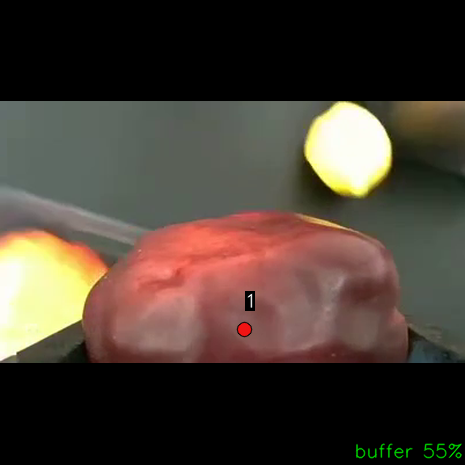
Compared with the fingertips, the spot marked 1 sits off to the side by 0.5 cm to the left.
